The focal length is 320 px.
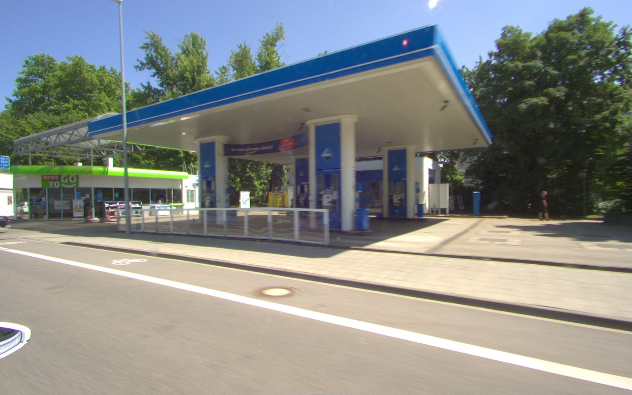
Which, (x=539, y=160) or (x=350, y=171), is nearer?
(x=350, y=171)

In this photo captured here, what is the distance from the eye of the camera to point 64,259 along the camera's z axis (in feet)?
29.9

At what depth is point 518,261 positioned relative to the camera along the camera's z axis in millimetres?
6923

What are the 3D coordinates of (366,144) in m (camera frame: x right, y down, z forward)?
(3.15, -3.57, 20.11)

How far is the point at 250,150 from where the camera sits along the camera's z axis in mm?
16469

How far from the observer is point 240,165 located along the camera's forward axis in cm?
3966

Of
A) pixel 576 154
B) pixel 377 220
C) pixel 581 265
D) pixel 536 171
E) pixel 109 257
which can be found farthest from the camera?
pixel 536 171

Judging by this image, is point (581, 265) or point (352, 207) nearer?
point (581, 265)

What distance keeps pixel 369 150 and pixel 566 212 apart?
54.1 feet

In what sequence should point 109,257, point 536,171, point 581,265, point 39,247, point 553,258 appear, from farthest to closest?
1. point 536,171
2. point 39,247
3. point 109,257
4. point 553,258
5. point 581,265

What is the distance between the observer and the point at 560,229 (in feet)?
50.8

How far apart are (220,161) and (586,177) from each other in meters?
27.6

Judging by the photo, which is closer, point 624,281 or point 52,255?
point 624,281

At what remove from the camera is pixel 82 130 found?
71.6 feet

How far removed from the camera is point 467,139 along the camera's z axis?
1918 cm

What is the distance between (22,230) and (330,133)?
716 inches

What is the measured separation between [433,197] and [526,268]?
19.8 metres

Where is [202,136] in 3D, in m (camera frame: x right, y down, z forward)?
(-6.04, -3.46, 17.22)

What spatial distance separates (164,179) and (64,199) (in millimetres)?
7592

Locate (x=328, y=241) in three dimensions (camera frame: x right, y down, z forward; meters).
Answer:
(0.42, 1.27, 11.38)

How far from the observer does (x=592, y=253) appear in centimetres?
881

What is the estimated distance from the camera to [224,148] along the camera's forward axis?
17.2 m

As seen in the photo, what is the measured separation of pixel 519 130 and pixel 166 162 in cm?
3454
